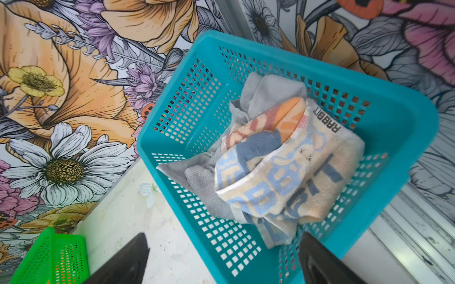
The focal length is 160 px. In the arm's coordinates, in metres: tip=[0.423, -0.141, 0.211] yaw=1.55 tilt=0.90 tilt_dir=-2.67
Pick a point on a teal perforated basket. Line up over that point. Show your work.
Teal perforated basket: at (197, 103)
Spot straight below the gripper: (277, 217)
Gap right in the picture ≈ -0.157 m
Gap up in the picture ≈ 0.221 m
Picture right, in the arm's axes = (cos(yaw), sin(yaw)) = (cos(1.55), sin(1.55)) = (0.021, 1.000)
Picture up, in the arm's axes = (-sin(yaw), cos(yaw)) = (-1.000, 0.021)
Move = gap right × picture right + gap up × picture up = -0.157 × (0.021, 1.000) + 0.221 × (-1.000, 0.021) = (-0.224, -0.152) m
Target = tip + move = (0.423, -0.141) + (-0.224, -0.152) = (0.199, -0.293) m
Distance to move = √((-0.224)² + (-0.152)²) = 0.271 m
Already lined up (within 0.02 m)? 0.271 ≥ 0.02, so no
